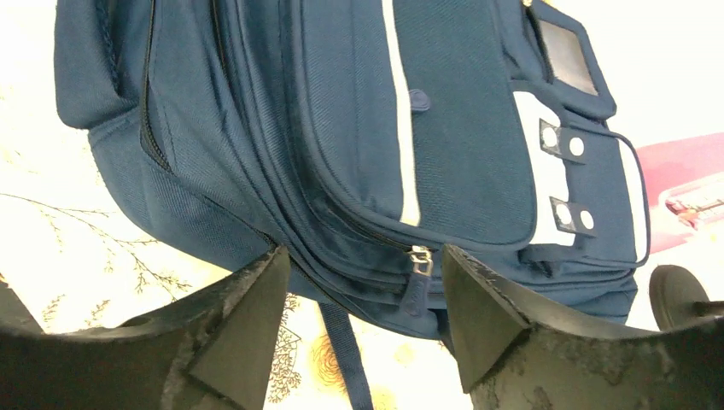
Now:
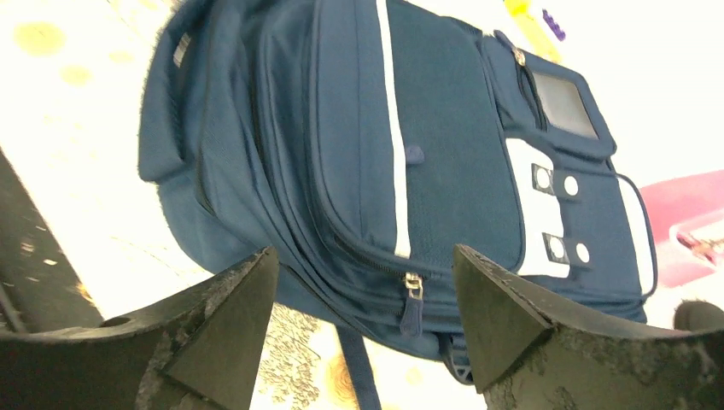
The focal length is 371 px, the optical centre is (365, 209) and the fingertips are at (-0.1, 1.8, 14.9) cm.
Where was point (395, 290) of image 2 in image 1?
[396, 264]
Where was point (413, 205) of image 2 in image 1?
[420, 162]
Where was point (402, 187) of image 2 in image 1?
[407, 140]
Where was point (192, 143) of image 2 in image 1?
[134, 76]
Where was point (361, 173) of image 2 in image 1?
[358, 121]
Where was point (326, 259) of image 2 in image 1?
[315, 227]
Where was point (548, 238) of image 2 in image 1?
[555, 203]
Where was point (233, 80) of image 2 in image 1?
out of view
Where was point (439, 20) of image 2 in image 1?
out of view
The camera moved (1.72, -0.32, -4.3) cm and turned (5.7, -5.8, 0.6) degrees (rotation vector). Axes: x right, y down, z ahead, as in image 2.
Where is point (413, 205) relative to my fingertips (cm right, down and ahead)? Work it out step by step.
Same point in image 1: (420, 162)
Lens distortion: small
Without the rotation = (420, 162) rotated by (-5.7, 5.8, -0.6) degrees = (458, 198)
Shift in x = 458 - 413 = 45 px
Pixels from centre = 458 - 365 = 93 px
Depth = (focal length × move right - pixels from centre × move ahead) / shift = (371 × 1.72 - 93 × (-4.3)) / 45 = (638.12 - (-399.9)) / 45 = 1038.02 / 45 = 23.1 cm
Right of the camera = (x - centre x) × depth / focal length = (413 - 365) × 23.1 / 371 = 3.0 cm
Down from the camera = (y - centre y) × depth / focal length = (205 - 209) × 23.1 / 371 = -0.2 cm
Offset = (right, down, depth) - fingertips = (3.0, -0.2, 23.1) - (-0.1, 1.8, 14.9) = (3.1, -2.0, 8.2) cm
Between the fingers? no
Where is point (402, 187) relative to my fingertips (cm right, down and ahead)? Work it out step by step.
Same point in image 1: (407, 140)
Lens distortion: small
Without the rotation = (407, 140) rotated by (-5.7, 5.8, -0.6) degrees = (444, 176)
Shift in x = 444 - 402 = 42 px
Pixels from centre = 444 - 365 = 79 px
Depth = (focal length × move right - pixels from centre × move ahead) / shift = (371 × 1.72 - 79 × (-4.3)) / 42 = (638.12 - (-339.7)) / 42 = 977.82 / 42 = 23.3 cm
Right of the camera = (x - centre x) × depth / focal length = (402 - 365) × 23.3 / 371 = 2.3 cm
Down from the camera = (y - centre y) × depth / focal length = (187 - 209) × 23.3 / 371 = -1.4 cm
Offset = (right, down, depth) - fingertips = (2.3, -1.4, 23.3) - (-0.1, 1.8, 14.9) = (2.4, -3.2, 8.4) cm
Between the fingers? no
